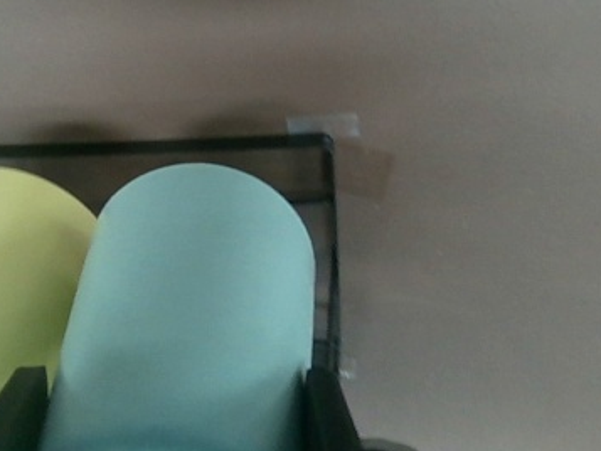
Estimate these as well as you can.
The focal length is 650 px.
<question>Point to the mint cup.</question>
<answer>column 177, row 297</answer>
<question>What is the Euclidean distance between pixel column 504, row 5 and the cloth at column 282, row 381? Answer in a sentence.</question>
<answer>I don't see any cloth in this image.</answer>
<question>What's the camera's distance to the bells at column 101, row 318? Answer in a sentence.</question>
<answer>This photo doesn't show any bells.</answer>
